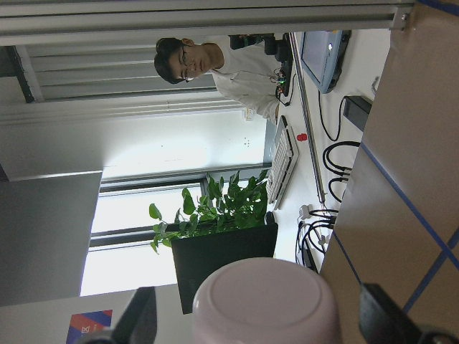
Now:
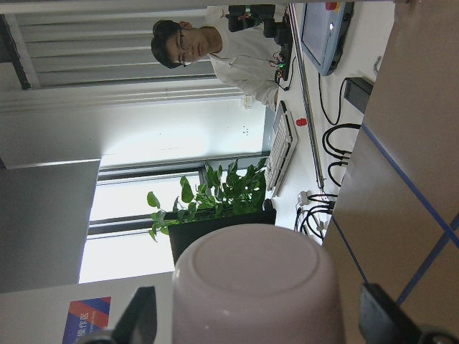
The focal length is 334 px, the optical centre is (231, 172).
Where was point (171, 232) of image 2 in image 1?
[174, 246]
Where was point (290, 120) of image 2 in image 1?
[290, 135]
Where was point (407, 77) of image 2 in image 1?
[404, 100]
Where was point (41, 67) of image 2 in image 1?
[45, 80]
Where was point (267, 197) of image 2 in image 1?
[268, 210]
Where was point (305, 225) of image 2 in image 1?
[306, 239]
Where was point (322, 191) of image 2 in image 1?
[323, 206]
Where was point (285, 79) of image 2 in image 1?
[285, 94]
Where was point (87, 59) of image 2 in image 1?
[91, 72]
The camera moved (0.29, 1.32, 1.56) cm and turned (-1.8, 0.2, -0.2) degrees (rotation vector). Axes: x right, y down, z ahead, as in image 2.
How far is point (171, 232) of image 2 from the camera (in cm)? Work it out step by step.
In image 1: (174, 246)
Lens distortion: small
With the camera's turn undone = (174, 246) rotated by (1.8, -0.2, 0.2) degrees = (173, 235)
Shift in y = 235 - 232 = 3 px, too small to triangulate
Depth ≈ 93.8 cm
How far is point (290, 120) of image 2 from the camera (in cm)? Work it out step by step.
In image 1: (290, 135)
Lens distortion: small
With the camera's turn undone = (290, 135) rotated by (1.8, -0.2, 0.2) degrees = (289, 125)
Shift in y = 125 - 120 = 5 px, too small to triangulate
Depth ≈ 116.0 cm
